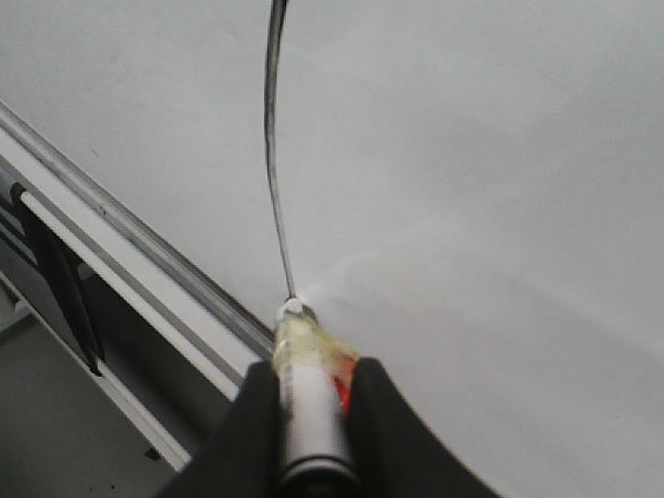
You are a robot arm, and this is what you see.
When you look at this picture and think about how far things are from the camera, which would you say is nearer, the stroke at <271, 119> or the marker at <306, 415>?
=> marker
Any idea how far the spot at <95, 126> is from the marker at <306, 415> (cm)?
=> 20.9
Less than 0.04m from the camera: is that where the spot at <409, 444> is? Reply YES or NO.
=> NO.
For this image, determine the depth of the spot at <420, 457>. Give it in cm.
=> 7.9
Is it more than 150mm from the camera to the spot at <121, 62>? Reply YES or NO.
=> YES.
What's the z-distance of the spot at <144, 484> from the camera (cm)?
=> 109.7
